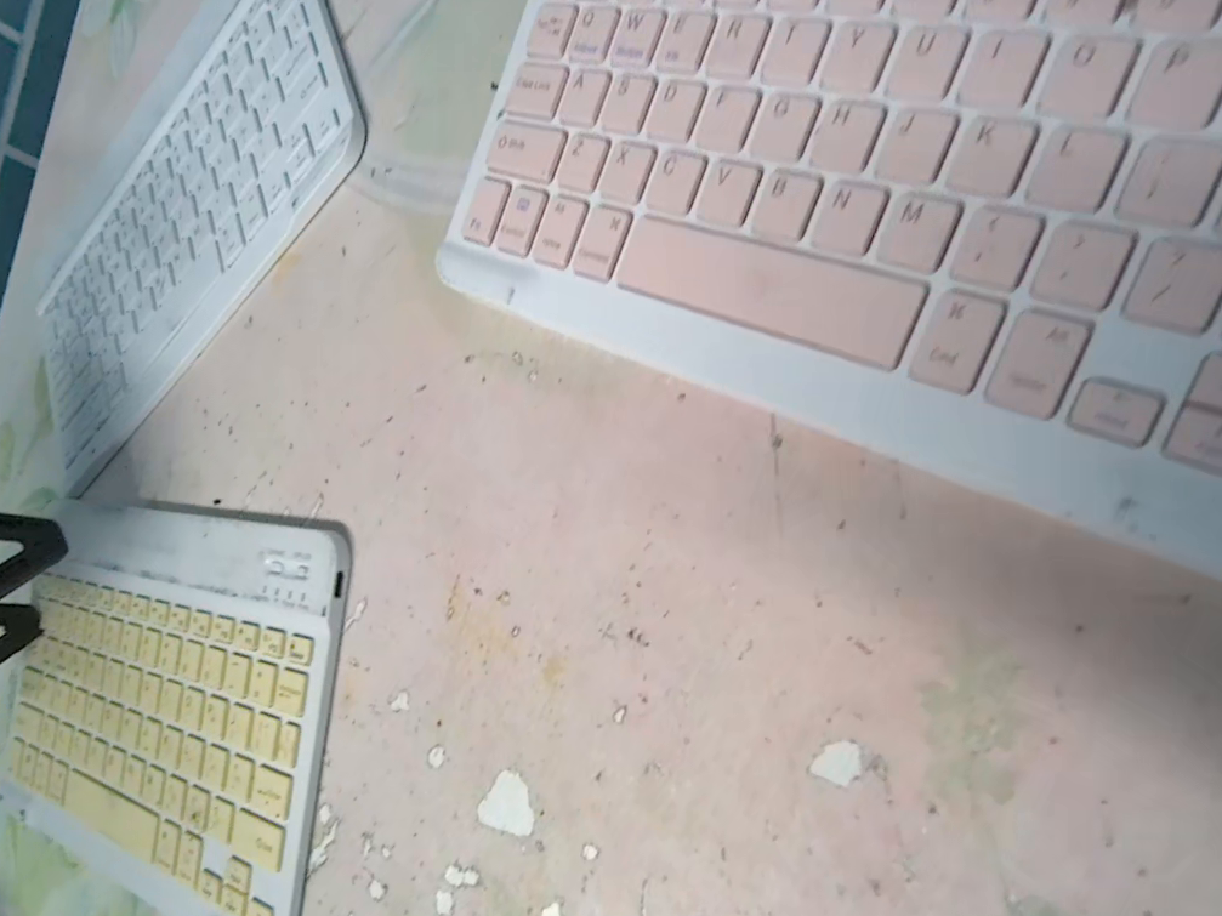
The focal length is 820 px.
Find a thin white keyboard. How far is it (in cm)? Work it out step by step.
Position in the image: (253, 147)
Edge pixels: (67, 470), (324, 4)
Apparent size = √((324 − 67)² + (470 − 4)²) = 532 px
Actual size ≈ 25.5 cm
Distance from the camera = focal length × actual size ÷ apparent size = 820 × 25.5 ÷ 532 = 39.3 cm
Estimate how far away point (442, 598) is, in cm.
26.4
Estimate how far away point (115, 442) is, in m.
0.402
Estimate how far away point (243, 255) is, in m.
0.356
